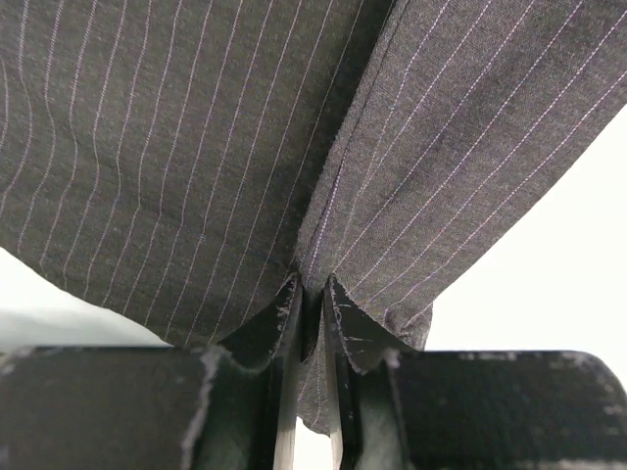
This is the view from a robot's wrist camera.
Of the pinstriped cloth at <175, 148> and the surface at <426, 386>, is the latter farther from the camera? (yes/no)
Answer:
no
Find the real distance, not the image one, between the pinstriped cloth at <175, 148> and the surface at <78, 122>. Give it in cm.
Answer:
roughly 4.4 centimeters
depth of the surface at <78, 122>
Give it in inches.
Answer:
roughly 6.8 inches
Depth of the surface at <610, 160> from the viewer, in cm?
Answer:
roughly 18.0 centimeters
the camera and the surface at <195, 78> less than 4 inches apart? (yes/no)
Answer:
no
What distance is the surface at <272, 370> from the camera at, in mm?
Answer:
roughly 61 millimeters
